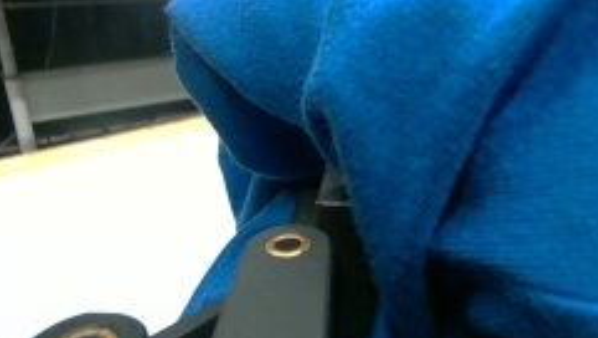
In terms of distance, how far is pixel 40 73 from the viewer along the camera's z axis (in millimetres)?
1618

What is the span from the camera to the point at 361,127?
6.8cm

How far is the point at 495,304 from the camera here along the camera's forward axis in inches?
2.45

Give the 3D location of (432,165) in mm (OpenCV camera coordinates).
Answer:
(16, 0, 63)

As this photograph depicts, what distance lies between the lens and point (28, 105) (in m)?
1.632

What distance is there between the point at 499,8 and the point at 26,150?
1.746 meters

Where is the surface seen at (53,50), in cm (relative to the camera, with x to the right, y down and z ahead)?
(-69.3, -34.1, 164.0)

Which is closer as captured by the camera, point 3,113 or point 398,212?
point 398,212

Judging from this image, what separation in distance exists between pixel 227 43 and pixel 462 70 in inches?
1.99

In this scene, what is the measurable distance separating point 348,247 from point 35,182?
453 mm

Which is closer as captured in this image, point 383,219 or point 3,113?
point 383,219

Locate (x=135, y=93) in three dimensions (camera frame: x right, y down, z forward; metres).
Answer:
(-0.500, -0.239, 1.761)

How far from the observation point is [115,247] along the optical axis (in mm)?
390

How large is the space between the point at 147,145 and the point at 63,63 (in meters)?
1.278

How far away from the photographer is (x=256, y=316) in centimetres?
6.5

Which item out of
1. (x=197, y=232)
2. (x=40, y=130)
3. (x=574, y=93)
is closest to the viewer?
(x=574, y=93)

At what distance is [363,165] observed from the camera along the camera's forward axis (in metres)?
0.070

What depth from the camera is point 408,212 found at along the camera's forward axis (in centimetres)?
6.7

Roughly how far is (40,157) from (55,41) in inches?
49.26

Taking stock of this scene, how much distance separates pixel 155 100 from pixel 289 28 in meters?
1.775

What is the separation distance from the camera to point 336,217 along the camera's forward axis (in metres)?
0.086

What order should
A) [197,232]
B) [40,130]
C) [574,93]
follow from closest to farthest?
[574,93]
[197,232]
[40,130]
